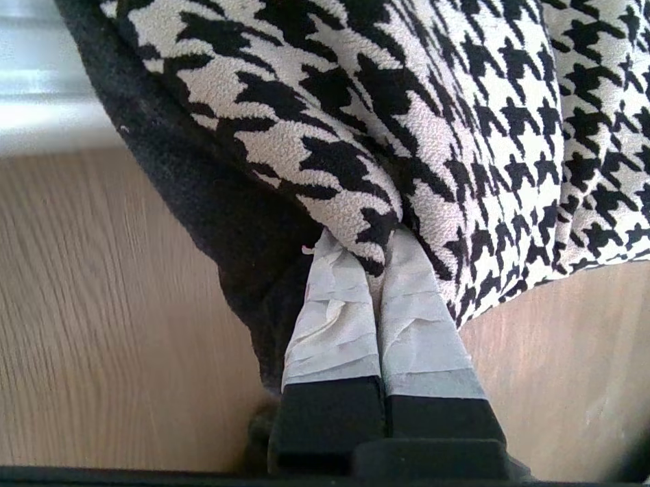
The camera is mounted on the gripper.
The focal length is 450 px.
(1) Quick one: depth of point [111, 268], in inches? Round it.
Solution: 17 in
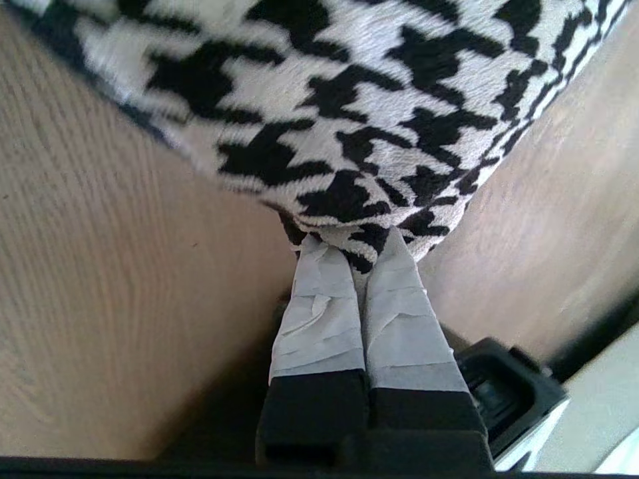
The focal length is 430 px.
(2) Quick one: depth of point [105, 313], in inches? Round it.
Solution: 16 in
